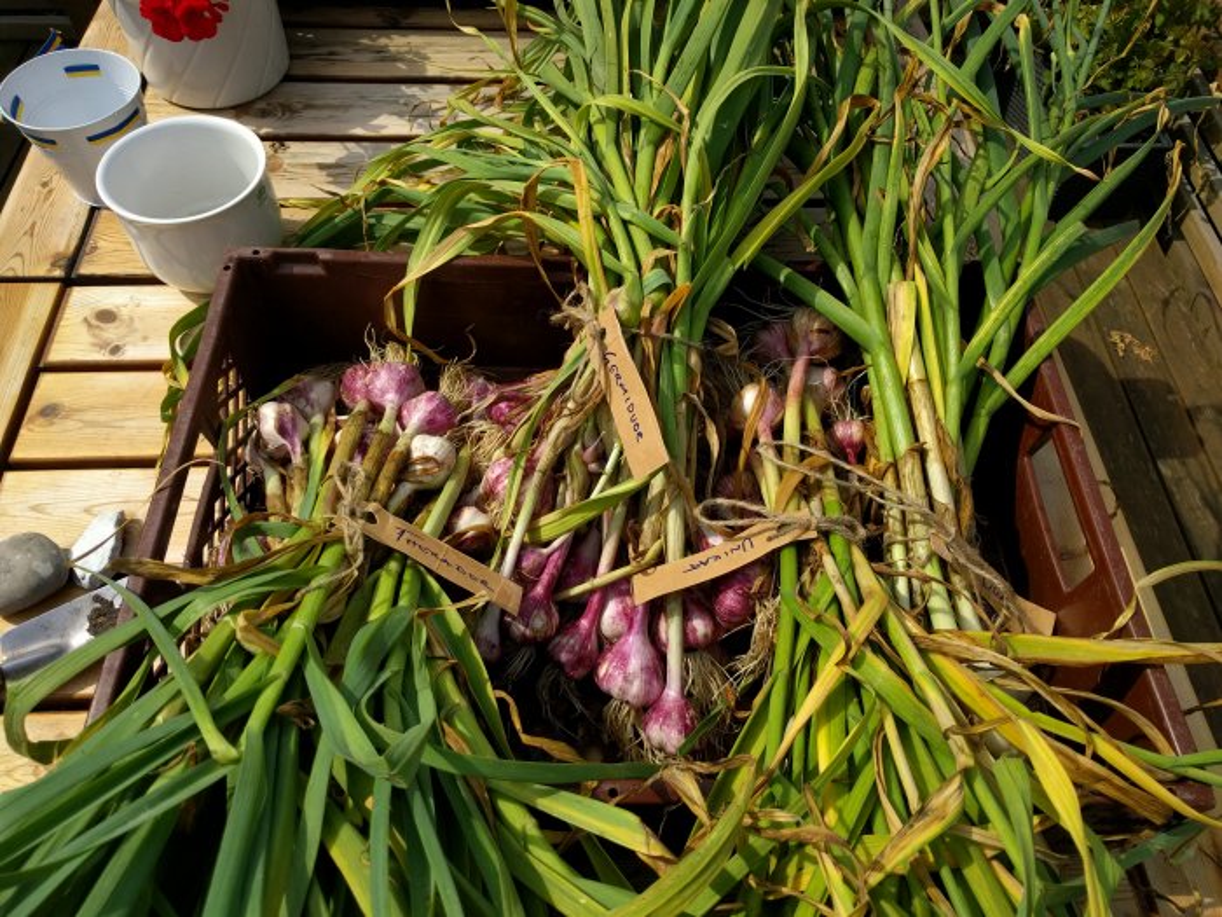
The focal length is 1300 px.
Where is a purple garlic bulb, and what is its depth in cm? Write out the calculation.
Position in the image: (632, 664)
Endpoints: (627, 703), (639, 605)
Apparent span = √((639 - 627)² + (703 - 605)²) = 99 px
Physical span ≈ 5.3 cm
Distance from the camera = focal length · physical span / apparent span = 1300 · 5.3 / 99 = 69.6 cm
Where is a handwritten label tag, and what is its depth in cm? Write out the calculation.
Position in the image: (716, 559)
Endpoints: (632, 592), (809, 528)
Apparent span = √((809 - 632)² + (592 - 528)²) = 188 px
Physical span ≈ 10.0 cm
Distance from the camera = focal length · physical span / apparent span = 1300 · 10.0 / 188 = 69.1 cm
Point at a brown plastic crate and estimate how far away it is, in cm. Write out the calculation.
Position in the image: (521, 336)
Endpoints: (206, 327), (1123, 563)
Apparent span = √((1123 - 206)² + (563 - 327)²) = 947 px
Physical span ≈ 58.3 cm
Distance from the camera = focal length · physical span / apparent span = 1300 · 58.3 / 947 = 80.0 cm
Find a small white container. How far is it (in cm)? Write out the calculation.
Position in the image: (191, 196)
Endpoints: (110, 149), (273, 245)
Apparent span = √((273 - 110)² + (245 - 149)²) = 189 px
Physical span ≈ 12.8 cm
Distance from the camera = focal length · physical span / apparent span = 1300 · 12.8 / 189 = 88.0 cm
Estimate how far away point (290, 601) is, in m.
0.660
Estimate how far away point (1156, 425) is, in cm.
117.3
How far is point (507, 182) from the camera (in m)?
0.779
